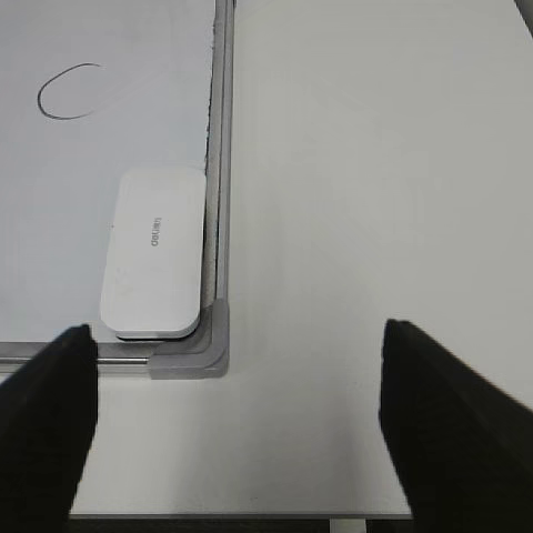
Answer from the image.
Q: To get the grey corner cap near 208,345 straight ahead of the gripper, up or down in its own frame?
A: Down
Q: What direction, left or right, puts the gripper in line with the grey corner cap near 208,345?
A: Left
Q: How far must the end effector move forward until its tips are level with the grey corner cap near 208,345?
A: Approximately 0.174 m
